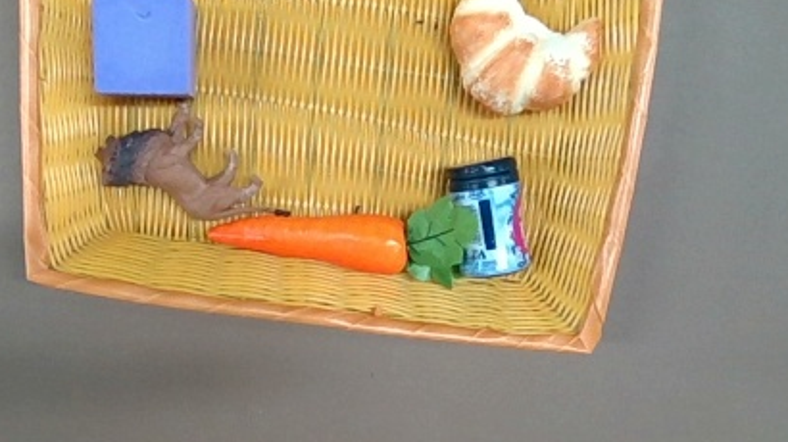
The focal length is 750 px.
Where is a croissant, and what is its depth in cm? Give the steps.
Location: (519, 68)
Edge pixels: (457, 3), (577, 88)
Span in the image = sqrt((577 - 457)^2 + (88 - 3)^2) = 147 px
Physical span ≈ 9.6 cm
Depth = focal length * physical span / span in the image = 750 * 9.6 / 147 = 49.0 cm
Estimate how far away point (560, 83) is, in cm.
48.5
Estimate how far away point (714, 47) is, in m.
0.525
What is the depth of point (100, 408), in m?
0.580
